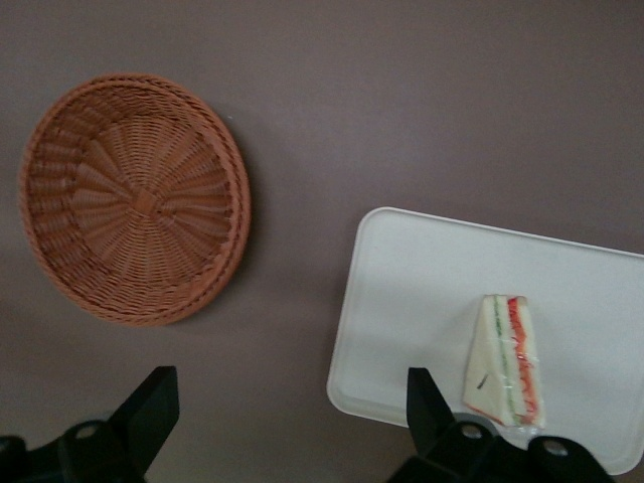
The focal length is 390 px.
| the surface at 552,202 distance from the surface at 541,215 | 1.9 centimeters |
| tray position in the image | 423,283 |
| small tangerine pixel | No small tangerine in view |
| sandwich pixel | 506,357 |
| camera range to the surface at 81,204 | 50.7 centimeters |
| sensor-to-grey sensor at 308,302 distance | No grey sensor in view |
| basket visible | Yep |
